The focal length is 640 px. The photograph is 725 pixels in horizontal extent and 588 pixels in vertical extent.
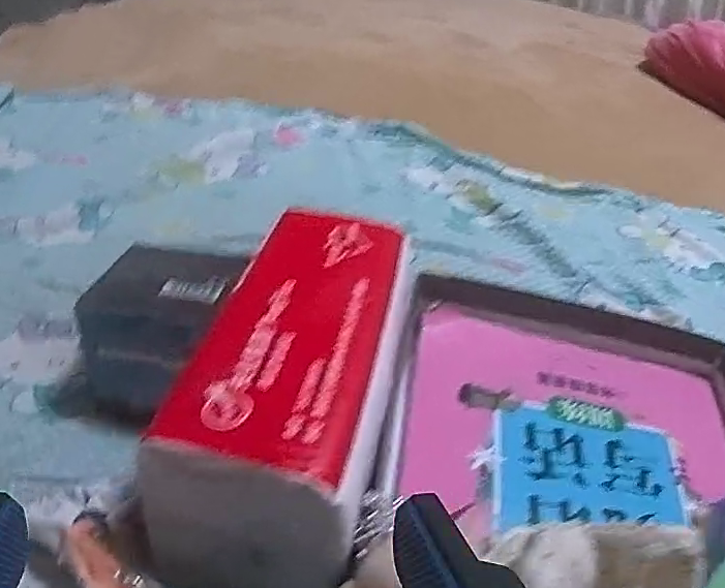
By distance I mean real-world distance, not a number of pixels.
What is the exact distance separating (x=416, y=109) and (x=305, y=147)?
0.18 meters

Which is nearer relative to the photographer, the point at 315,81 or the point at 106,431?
the point at 106,431

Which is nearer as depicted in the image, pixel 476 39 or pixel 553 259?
pixel 553 259

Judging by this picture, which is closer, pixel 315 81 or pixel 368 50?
pixel 315 81

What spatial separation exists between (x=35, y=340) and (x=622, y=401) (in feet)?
1.17

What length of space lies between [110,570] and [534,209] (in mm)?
472

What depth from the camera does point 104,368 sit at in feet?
0.98

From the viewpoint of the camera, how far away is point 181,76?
74.7 cm

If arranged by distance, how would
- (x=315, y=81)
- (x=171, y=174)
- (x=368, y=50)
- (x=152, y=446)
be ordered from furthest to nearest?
(x=368, y=50) → (x=315, y=81) → (x=171, y=174) → (x=152, y=446)

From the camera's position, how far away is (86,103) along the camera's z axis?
2.143ft

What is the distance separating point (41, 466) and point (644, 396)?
0.34m

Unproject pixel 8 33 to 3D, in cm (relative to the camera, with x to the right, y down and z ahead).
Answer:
(-59.3, -47.6, 93.0)

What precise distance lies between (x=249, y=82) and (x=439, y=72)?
0.28 meters

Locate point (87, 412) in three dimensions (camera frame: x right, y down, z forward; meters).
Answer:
(-0.144, 0.063, 0.310)

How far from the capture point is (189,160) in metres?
0.56

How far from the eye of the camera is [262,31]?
97.2cm

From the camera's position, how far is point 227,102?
26.59 inches

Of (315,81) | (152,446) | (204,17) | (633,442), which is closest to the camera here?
(152,446)

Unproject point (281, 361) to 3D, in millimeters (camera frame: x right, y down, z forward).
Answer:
(-30, 25, 236)

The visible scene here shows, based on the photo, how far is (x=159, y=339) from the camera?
11.28 inches

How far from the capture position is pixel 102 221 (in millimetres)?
465

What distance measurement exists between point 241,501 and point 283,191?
1.209 feet

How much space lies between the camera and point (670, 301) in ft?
1.54
